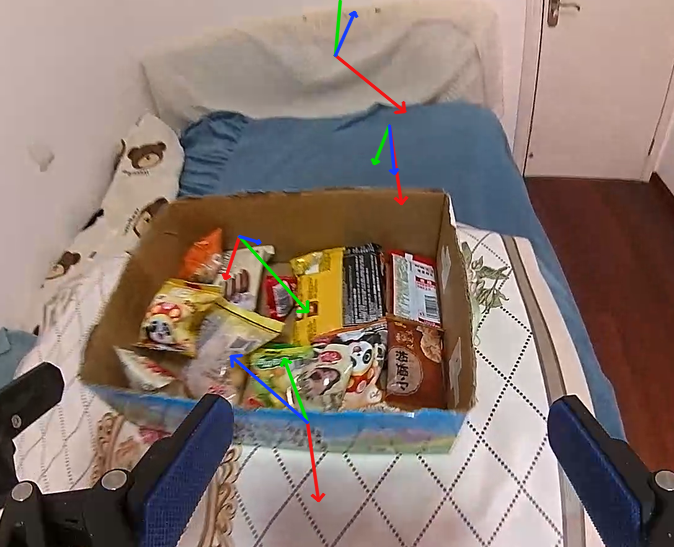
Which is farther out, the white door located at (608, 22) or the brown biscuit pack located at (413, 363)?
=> the white door
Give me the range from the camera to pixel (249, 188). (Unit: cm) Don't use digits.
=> one hundred twenty-five centimetres
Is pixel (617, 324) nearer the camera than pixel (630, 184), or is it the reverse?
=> pixel (617, 324)
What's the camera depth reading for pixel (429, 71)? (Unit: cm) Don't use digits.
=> one hundred thirty-six centimetres
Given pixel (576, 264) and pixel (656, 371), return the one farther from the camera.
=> pixel (576, 264)
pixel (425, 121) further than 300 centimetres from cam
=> no
